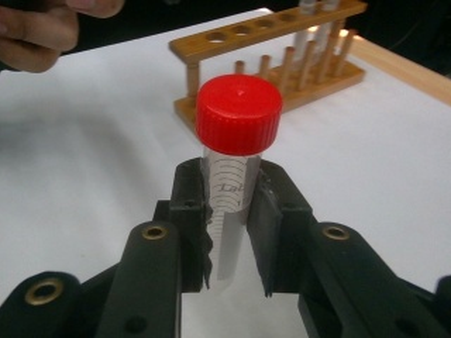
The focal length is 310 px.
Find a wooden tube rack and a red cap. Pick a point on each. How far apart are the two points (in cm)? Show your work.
Wooden tube rack: at (306, 80), depth ~ 36.5 cm
Red cap: at (240, 100), depth ~ 6.2 cm
Gap across the image ~ 15.4 cm
Depth gap = 36.5 - 6.2 = 30.3 cm
Distance = sqrt(gap across the image**2 + depth gap**2) = sqrt(15.4**2 + 30.3**2) = 34.0 cm
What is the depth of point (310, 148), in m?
0.311
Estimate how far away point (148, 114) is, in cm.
35.3
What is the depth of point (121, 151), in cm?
31.3
